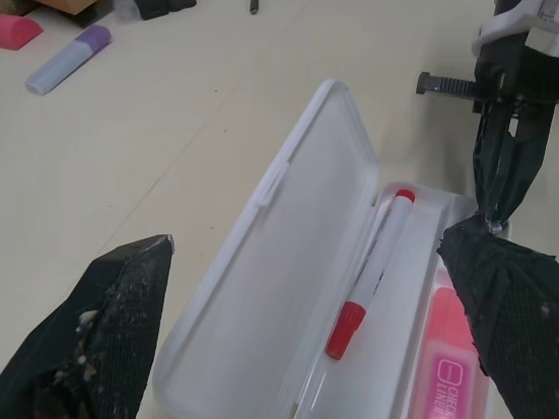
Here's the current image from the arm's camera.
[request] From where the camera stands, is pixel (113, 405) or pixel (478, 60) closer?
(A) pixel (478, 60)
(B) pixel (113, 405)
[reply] (B) pixel (113, 405)
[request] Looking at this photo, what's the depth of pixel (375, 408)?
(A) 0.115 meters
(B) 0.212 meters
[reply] (B) 0.212 meters
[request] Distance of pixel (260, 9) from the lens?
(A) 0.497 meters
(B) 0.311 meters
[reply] (A) 0.497 meters
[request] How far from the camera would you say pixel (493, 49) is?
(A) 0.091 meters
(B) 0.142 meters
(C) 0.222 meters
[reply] (C) 0.222 meters
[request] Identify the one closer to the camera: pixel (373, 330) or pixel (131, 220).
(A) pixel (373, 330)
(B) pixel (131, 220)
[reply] (A) pixel (373, 330)
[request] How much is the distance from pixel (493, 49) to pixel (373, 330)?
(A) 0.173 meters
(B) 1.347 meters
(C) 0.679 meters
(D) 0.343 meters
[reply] (A) 0.173 meters
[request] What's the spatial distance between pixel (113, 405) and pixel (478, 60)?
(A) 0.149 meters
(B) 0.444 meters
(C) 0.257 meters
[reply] (C) 0.257 meters
